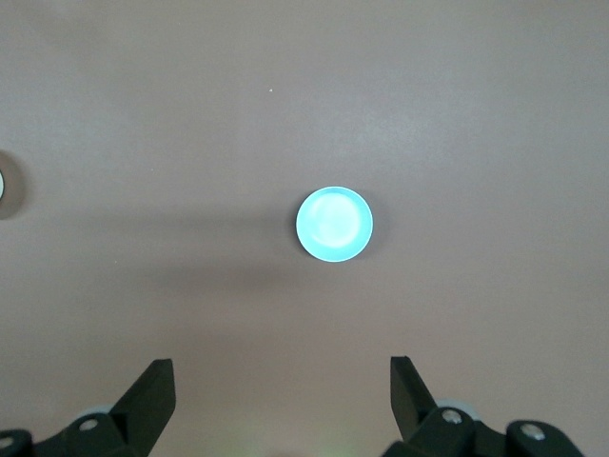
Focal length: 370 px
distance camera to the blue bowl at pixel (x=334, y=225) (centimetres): 62.1
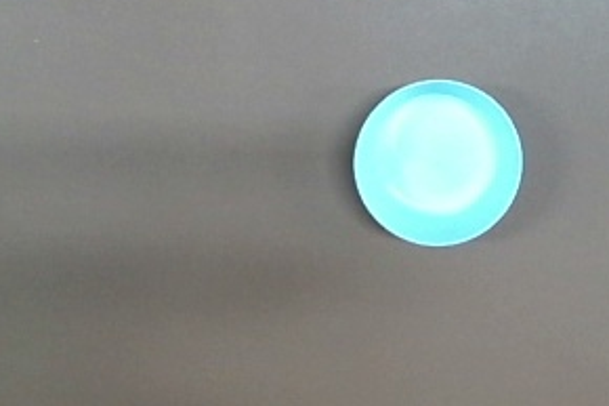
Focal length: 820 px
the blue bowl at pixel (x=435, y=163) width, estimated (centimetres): 12.6
